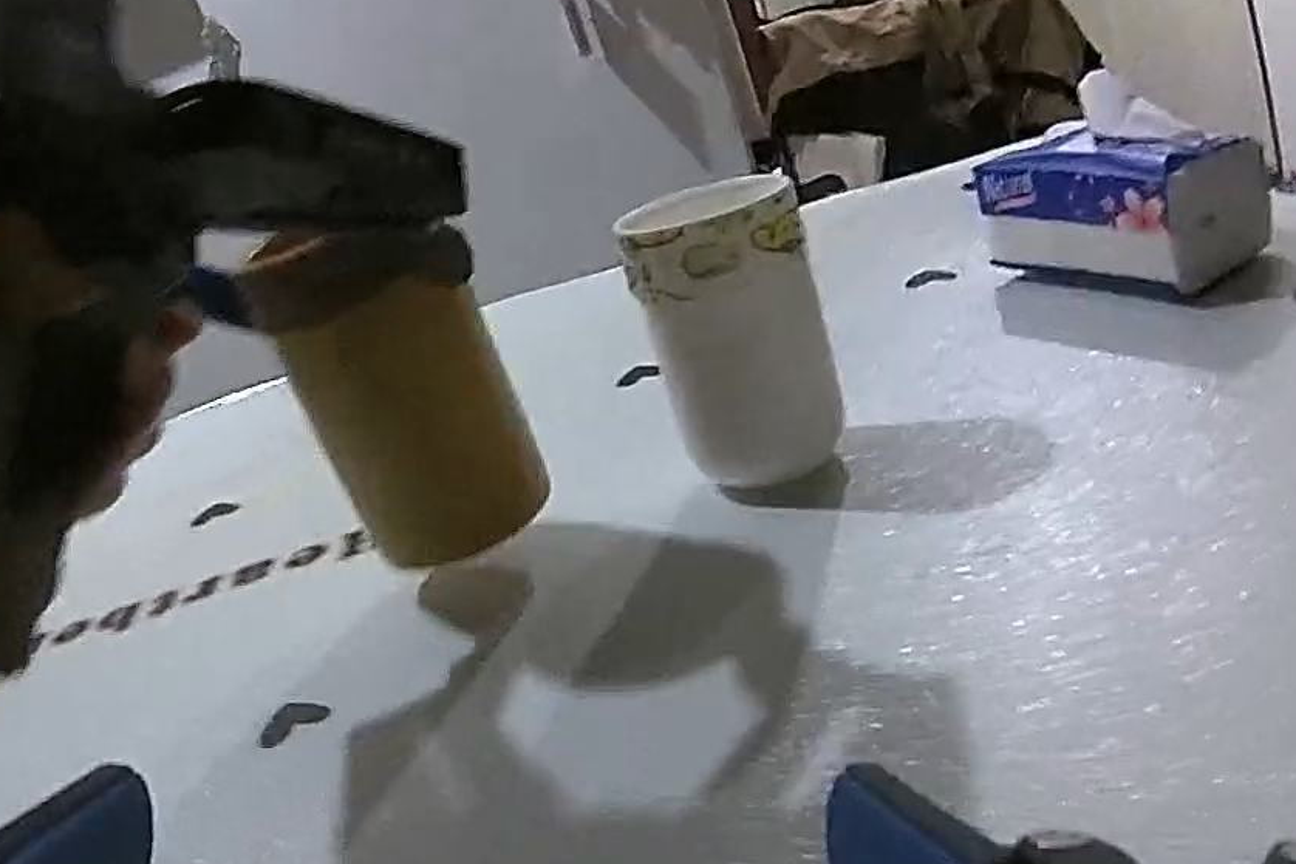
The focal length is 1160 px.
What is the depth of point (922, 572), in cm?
31.0
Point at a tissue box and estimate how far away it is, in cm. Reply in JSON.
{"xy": [1149, 212], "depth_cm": 39.6}
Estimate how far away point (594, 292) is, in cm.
72.1
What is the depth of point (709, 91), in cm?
128.5
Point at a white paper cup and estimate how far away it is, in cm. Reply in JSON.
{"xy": [719, 260], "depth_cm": 35.0}
